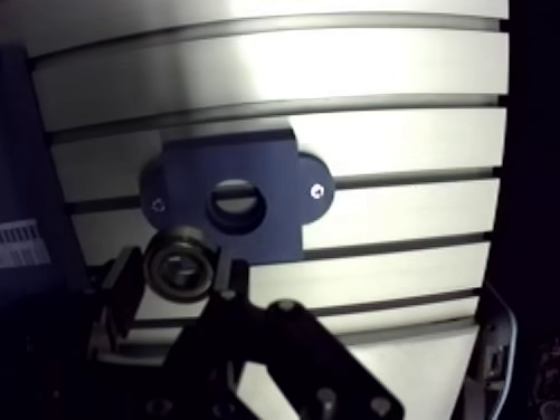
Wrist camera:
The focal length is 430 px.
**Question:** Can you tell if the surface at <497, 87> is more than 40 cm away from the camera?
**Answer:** nope

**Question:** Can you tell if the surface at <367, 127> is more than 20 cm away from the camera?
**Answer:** yep

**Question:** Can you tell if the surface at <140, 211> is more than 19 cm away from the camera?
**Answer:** yep

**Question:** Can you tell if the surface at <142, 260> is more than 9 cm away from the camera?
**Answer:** yep

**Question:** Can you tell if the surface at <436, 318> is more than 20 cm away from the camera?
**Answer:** yep

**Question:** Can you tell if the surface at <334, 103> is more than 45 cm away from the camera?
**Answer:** nope

